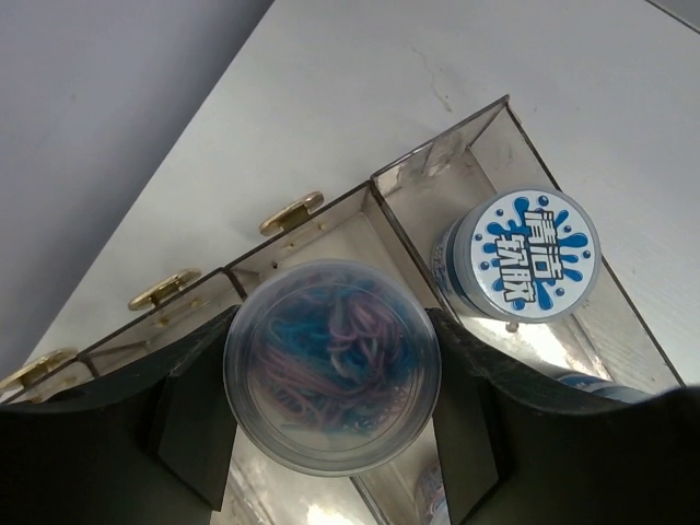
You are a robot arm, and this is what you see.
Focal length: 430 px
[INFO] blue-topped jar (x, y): (x=528, y=254)
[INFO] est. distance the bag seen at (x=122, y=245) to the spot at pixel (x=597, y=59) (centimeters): Not found.
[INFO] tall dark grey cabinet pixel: No tall dark grey cabinet in view.
